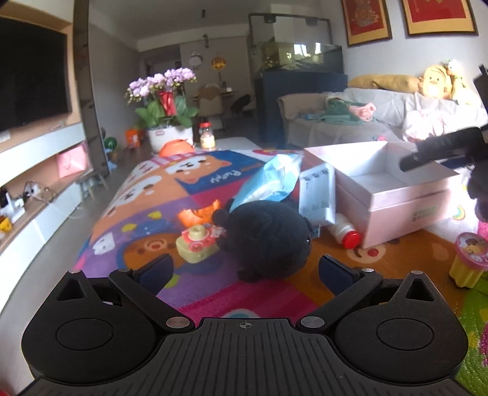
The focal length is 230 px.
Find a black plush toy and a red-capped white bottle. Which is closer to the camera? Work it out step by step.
Black plush toy: at (268, 241), depth ≈ 18.7 cm
Red-capped white bottle: at (346, 233), depth ≈ 22.8 cm
Depths: 18.7 < 22.8
Closer: black plush toy
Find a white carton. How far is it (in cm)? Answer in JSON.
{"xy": [317, 195], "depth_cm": 25.1}
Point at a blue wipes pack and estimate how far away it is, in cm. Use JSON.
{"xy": [268, 183], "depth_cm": 26.1}
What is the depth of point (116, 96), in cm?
314.4
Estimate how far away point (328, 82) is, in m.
2.02
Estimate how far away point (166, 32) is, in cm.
399.0
